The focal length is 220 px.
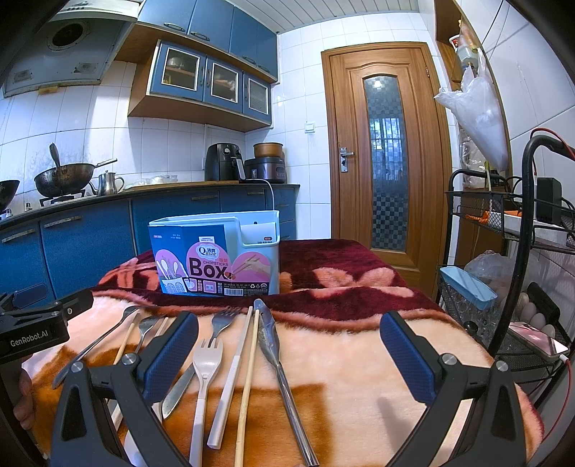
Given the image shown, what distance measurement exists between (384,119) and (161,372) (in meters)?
1.645

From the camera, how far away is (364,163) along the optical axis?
1373 mm

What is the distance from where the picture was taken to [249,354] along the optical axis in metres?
0.177

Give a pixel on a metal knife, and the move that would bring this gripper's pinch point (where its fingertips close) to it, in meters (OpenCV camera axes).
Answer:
[277,356], offset (-0.010, 0.053, 0.041)

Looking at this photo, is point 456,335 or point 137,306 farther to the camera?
point 137,306

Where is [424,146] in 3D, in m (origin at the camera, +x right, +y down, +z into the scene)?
(0.890, -0.675, 1.121)

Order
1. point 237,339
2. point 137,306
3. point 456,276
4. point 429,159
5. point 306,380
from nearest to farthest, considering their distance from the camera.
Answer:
point 306,380
point 237,339
point 137,306
point 456,276
point 429,159

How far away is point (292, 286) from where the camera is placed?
35.0cm

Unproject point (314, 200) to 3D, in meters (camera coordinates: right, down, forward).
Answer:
(0.201, -0.370, 1.635)

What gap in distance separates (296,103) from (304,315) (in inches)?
69.51

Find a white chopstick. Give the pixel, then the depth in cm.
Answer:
(234,366), 15.8 cm

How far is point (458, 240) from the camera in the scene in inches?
40.85

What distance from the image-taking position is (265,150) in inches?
58.97

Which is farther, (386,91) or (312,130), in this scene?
(312,130)

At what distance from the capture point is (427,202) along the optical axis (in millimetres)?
1209

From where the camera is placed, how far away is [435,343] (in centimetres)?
16.2

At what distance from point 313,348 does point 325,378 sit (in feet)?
0.125

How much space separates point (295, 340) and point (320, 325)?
1.33 inches

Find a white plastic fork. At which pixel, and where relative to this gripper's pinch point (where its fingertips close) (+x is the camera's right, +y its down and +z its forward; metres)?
[205, 363], offset (-0.069, 0.057, 0.025)

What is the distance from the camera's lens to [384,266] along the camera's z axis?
14.82 inches

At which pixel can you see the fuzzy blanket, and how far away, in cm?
(359,345), 18.2 cm
